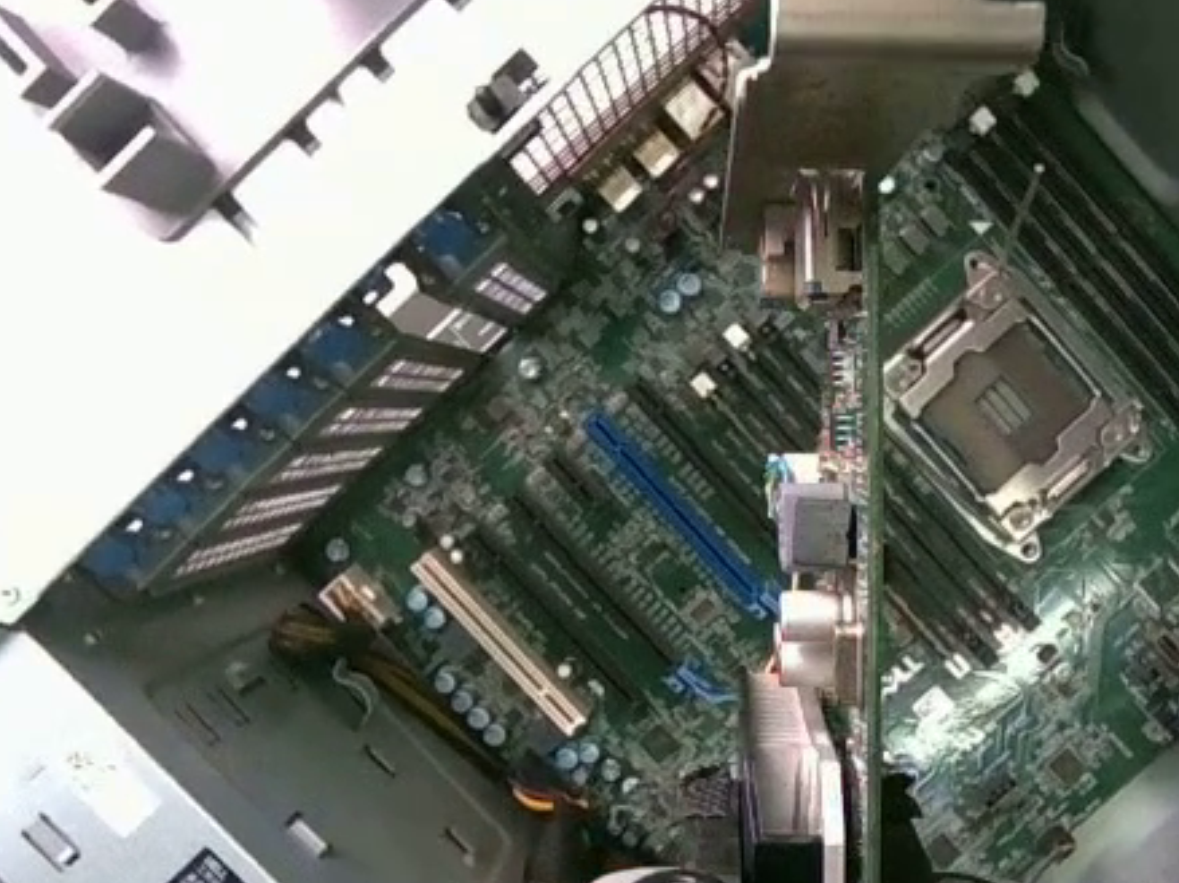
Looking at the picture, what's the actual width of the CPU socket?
around 8.2 cm
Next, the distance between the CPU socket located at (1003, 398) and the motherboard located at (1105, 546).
around 6.9 cm
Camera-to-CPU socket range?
around 39.3 cm
